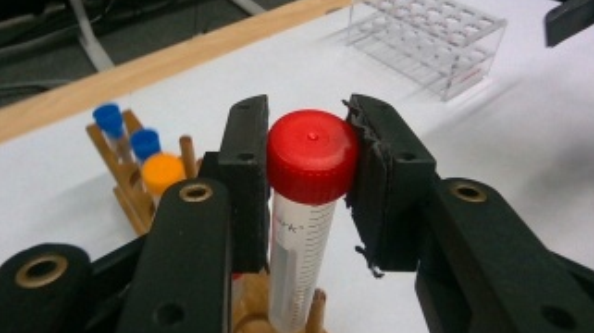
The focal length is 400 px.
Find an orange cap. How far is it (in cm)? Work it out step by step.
Position in the image: (161, 167)
Edge pixels: (145, 182), (179, 159)
Size in the image = sqrt((179 - 145)^2 + (182 - 159)^2) = 41 px
Real size: about 2.0 cm
Depth = focal length * real size / size in the image = 400 * 2.0 / 41 = 19.5 cm
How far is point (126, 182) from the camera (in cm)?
25.3
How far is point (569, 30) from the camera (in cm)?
28.0
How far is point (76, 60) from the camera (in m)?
1.703
